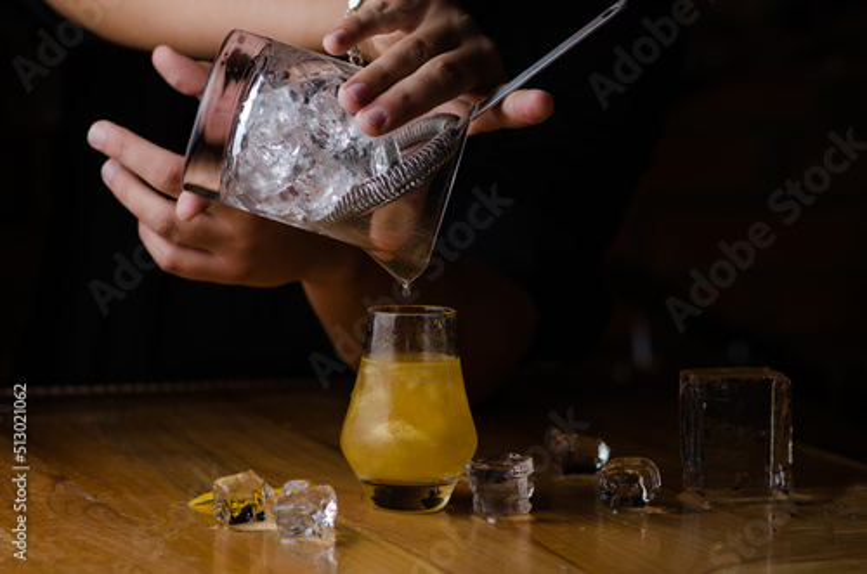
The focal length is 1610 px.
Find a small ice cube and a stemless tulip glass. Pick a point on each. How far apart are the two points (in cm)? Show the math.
Small ice cube: pixel (501, 486), depth ~ 72.6 cm
Stemless tulip glass: pixel (410, 410), depth ~ 73.6 cm
Difference in the image plane ~ 5.3 cm
Depth difference = 73.6 - 72.6 = 1.0 cm
Distance = sqrt(difference in the image plane**2 + depth difference**2) = sqrt(5.3**2 + 1.0**2) = 5.4 cm
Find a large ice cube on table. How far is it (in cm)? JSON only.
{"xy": [736, 434], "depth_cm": 76.2}
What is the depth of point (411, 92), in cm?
71.4
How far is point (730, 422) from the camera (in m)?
0.763
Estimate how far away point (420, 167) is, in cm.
69.9
